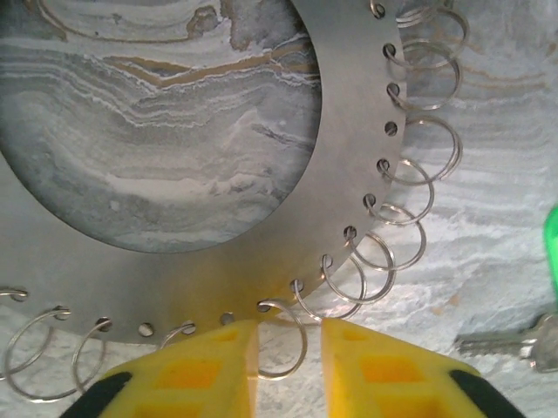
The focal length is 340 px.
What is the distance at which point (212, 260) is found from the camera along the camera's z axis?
10.1cm

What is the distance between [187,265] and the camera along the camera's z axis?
0.100 m

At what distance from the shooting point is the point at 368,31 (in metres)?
0.104

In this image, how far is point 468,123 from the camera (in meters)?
0.114

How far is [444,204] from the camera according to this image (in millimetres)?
116

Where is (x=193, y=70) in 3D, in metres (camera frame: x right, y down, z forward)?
(-0.025, -0.039, 0.095)

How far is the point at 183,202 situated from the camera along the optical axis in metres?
0.099

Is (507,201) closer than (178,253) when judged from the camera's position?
No

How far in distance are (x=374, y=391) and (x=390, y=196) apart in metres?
0.067

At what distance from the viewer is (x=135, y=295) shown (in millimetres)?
98

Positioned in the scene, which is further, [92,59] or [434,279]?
[434,279]

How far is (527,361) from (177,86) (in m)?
0.159

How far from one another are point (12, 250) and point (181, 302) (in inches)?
1.85

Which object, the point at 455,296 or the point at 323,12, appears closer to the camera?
the point at 323,12

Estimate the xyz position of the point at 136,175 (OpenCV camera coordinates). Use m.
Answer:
(-0.041, -0.010, 0.095)

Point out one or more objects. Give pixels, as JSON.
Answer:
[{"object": "keyring", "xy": [431, 193]}]

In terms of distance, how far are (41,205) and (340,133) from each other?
0.087 meters

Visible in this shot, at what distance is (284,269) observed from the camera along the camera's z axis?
10.5 centimetres
